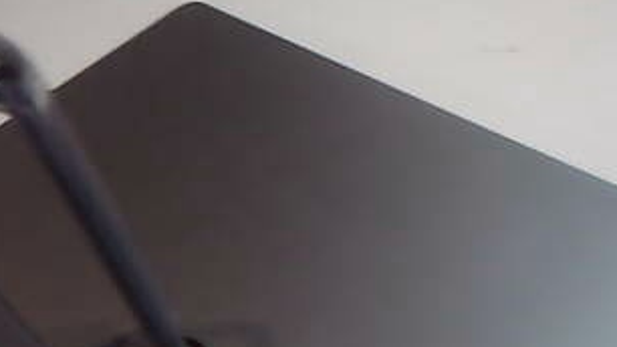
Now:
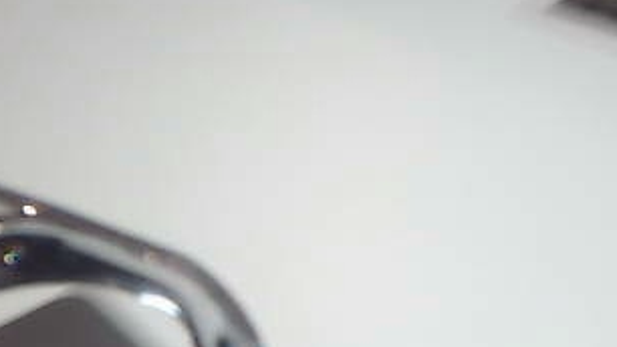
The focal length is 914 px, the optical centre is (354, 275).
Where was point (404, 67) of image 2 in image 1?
out of view
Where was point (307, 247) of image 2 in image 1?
out of view
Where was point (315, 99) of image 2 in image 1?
out of view
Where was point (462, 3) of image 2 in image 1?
out of view
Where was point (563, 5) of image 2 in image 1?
out of view
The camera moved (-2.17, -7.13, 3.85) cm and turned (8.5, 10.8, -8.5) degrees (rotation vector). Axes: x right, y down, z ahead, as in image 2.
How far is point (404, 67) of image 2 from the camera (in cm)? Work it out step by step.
Same point in image 1: out of view, so can't triangulate
Depth by eye ≈ 48.2 cm
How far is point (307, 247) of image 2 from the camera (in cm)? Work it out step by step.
Same point in image 1: out of view, so can't triangulate
Depth by eye ≈ 35.9 cm
